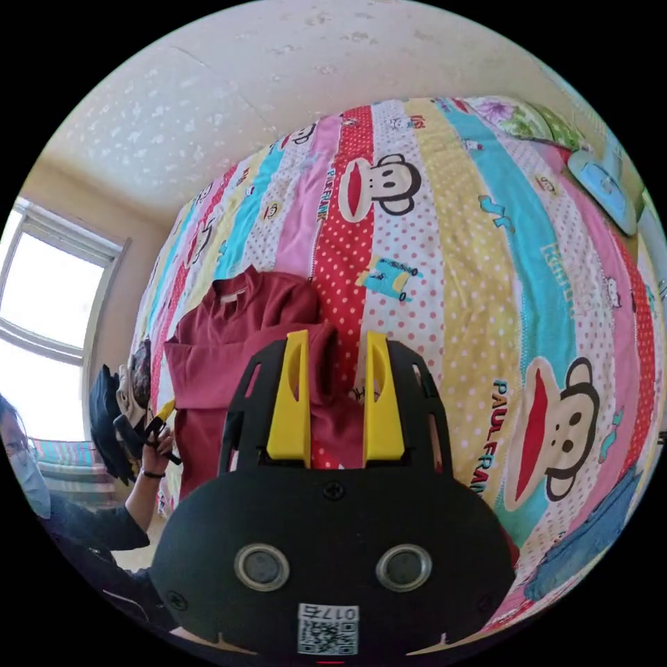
the bedcover at (445, 278) camera depth: 0.23 m
farther of point (320, 446) and point (176, 326): point (176, 326)
distance camera to point (345, 253): 0.30 m
